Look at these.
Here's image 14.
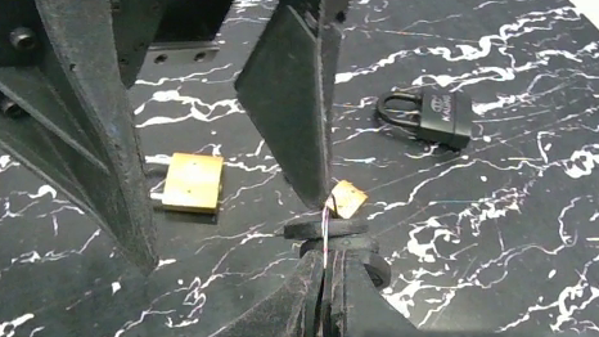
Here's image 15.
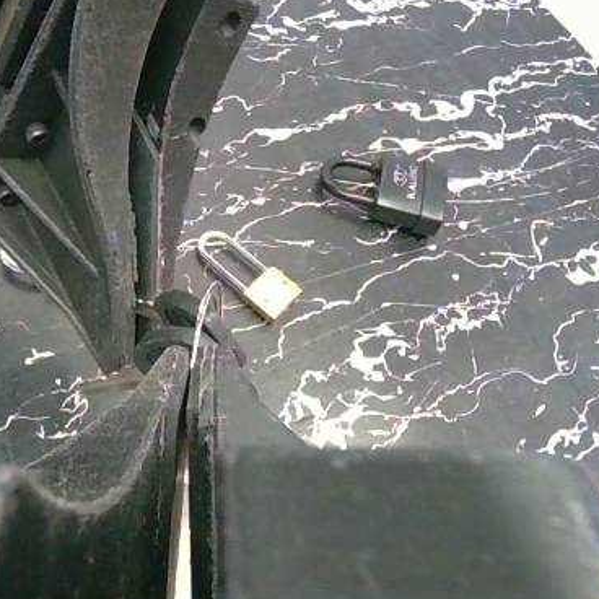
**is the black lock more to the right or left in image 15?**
right

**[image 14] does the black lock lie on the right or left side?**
right

